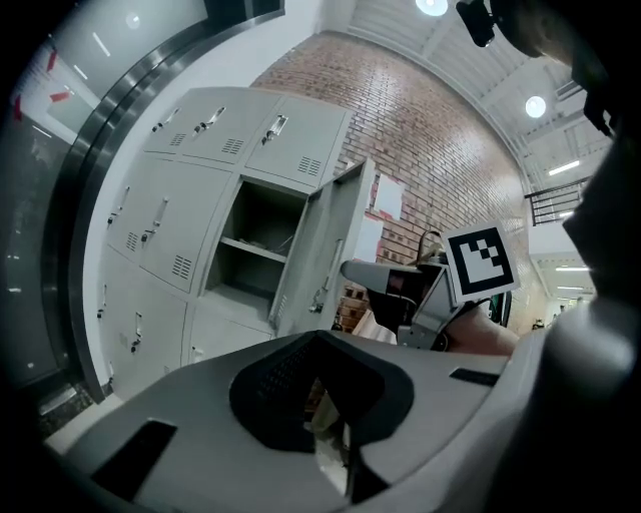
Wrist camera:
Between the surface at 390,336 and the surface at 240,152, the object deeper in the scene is the surface at 390,336.
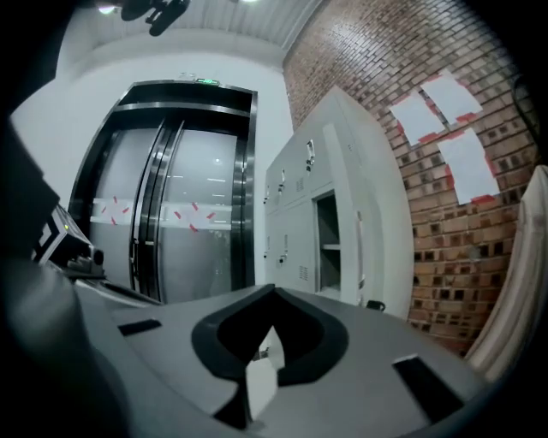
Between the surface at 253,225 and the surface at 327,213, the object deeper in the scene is the surface at 253,225.
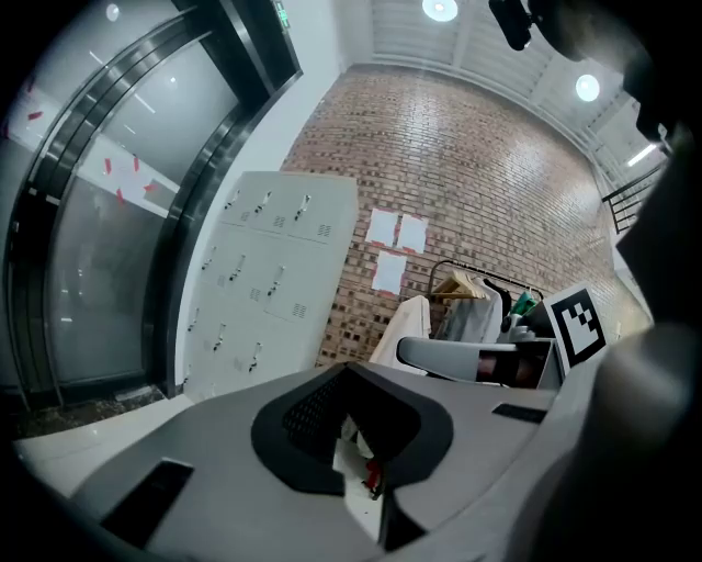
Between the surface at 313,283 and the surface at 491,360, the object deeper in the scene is the surface at 313,283.
